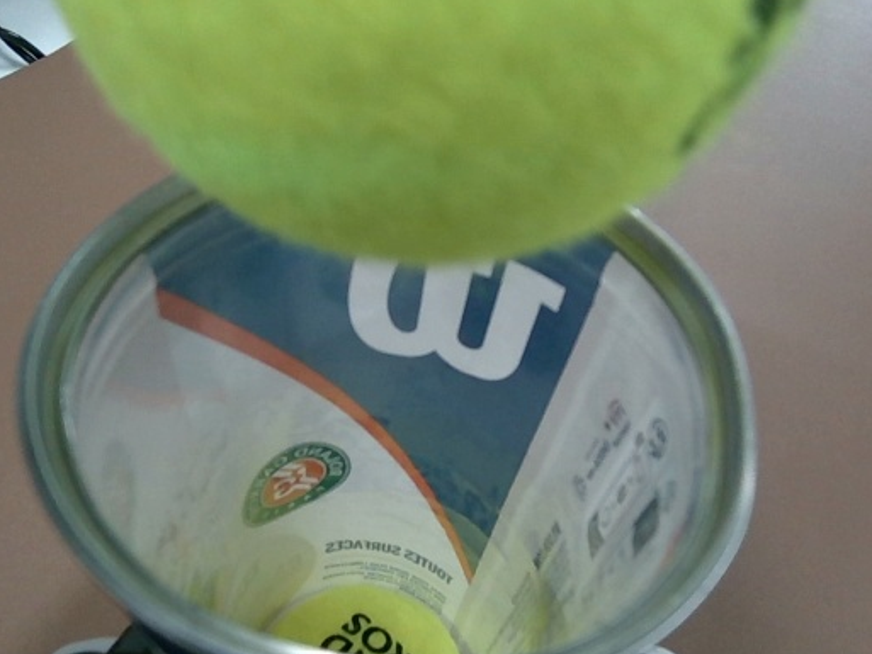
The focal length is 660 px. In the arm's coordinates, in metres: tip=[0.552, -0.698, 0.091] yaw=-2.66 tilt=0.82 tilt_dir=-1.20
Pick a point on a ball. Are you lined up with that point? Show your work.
Ball: at (432, 87)
Where the gripper would land if lowered vertically: (378, 616)
Gap right in the picture ≈ 0.000 m
Gap up in the picture ≈ 0.001 m
Picture right, in the arm's axes = (cos(yaw), sin(yaw)) = (cos(-2.66), sin(-2.66)) = (-0.886, -0.463)
Picture up, in the arm's axes = (-sin(yaw), cos(yaw)) = (0.463, -0.886)
Move = gap right × picture right + gap up × picture up = 0.000 × (-0.886, -0.463) + 0.001 × (0.463, -0.886) = (0.000, -0.001) m
Target = tip + move = (0.552, -0.698) + (0.000, -0.001) = (0.552, -0.699) m
Length of the move = √(0.000² + (-0.001)²) = 0.001 m
Lined up (within 0.02 m)? 0.001 < 0.02, so yes
